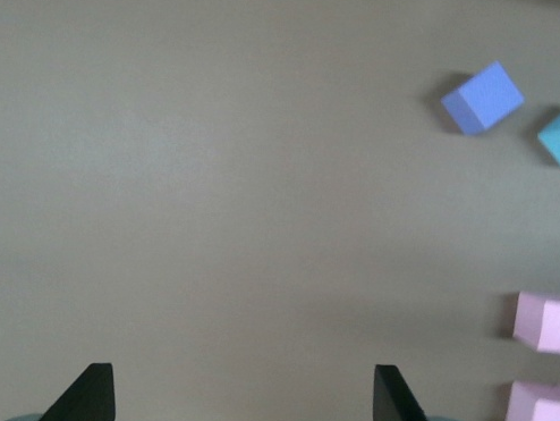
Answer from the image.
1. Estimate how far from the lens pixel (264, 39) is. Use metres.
0.609
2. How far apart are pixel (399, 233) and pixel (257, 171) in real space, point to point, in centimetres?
21.5
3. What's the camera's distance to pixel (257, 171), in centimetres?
61.3
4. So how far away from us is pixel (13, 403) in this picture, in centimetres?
62.2
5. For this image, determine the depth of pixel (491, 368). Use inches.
24.5
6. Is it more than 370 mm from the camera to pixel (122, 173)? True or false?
True
